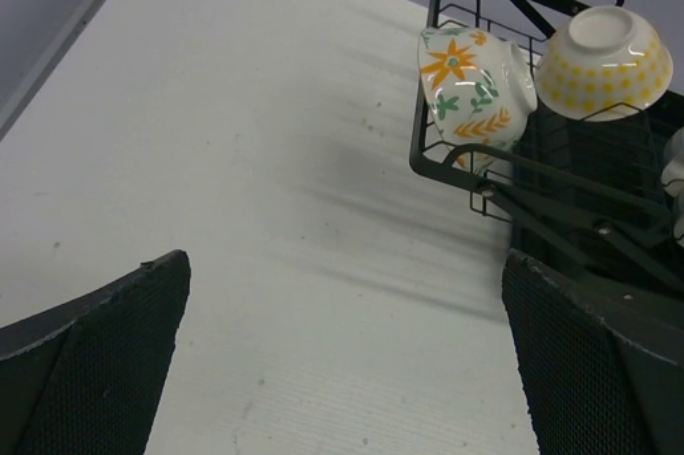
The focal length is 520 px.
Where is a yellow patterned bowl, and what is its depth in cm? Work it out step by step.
Location: (606, 65)
Opposite edges: (570, 21), (630, 115)
Size in the image = √((630 − 570)² + (115 − 21)²) = 112 px
True size ≈ 9.8 cm
Distance = focal length × true size / size in the image = 520 × 9.8 / 112 = 45.5 cm
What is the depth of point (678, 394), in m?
0.07
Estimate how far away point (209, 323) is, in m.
0.41
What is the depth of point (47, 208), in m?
0.41
